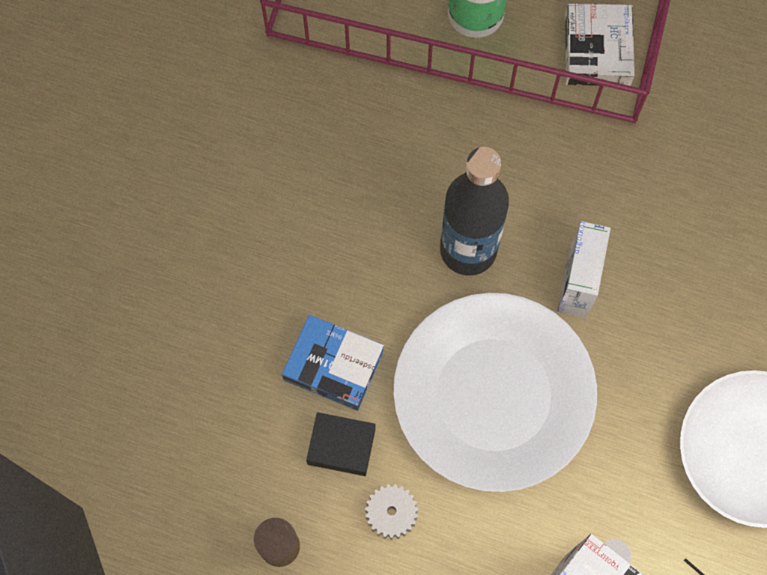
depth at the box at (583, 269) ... 1.31 m
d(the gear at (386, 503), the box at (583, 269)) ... 0.30 m
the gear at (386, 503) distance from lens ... 1.31 m
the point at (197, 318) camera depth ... 1.39 m
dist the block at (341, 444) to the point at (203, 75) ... 0.44 m
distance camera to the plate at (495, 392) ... 1.36 m
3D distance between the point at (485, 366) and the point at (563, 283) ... 0.12 m
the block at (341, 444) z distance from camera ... 1.32 m
